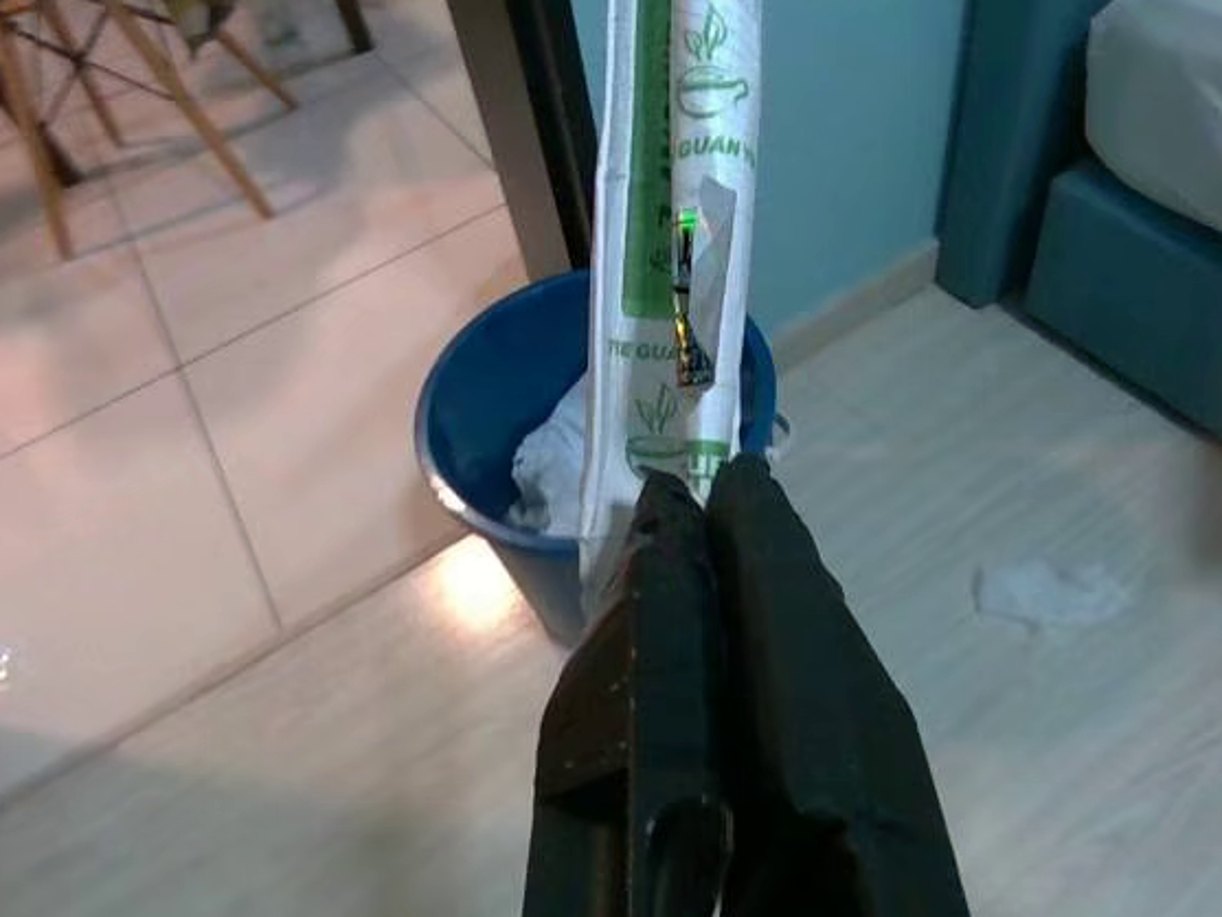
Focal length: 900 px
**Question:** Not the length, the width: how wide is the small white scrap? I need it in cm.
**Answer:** Roughly 6.2 cm.

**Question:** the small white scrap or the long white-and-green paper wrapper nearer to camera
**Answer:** The long white-and-green paper wrapper.

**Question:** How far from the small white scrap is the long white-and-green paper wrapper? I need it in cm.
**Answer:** Roughly 83.7 cm.

